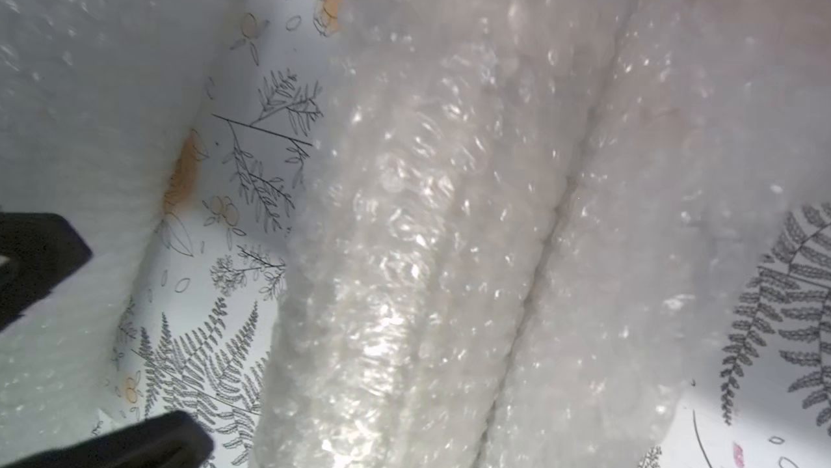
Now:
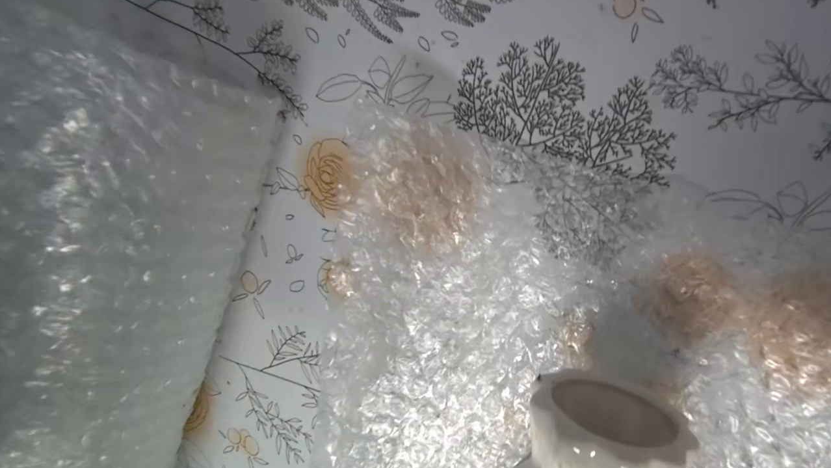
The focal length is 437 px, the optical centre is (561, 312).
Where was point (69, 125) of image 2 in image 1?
out of view
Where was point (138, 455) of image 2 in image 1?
[107, 163]
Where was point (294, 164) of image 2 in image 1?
out of view
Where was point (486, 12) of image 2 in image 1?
out of view
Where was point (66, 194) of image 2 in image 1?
out of view
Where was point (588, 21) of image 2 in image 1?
out of view
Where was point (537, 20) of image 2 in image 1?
out of view
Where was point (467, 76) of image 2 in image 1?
out of view
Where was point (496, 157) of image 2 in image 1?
out of view
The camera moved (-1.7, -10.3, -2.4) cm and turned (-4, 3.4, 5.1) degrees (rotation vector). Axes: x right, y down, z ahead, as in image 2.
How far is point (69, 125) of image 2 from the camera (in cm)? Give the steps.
Match in image 1: out of view, so can't triangulate
Depth by eye ~ 12.1 cm
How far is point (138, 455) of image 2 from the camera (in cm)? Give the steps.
Match in image 1: (107, 163)
Lens distortion: small, but non-square pixels can throw off triangulation
Depth by eye ~ 17.8 cm
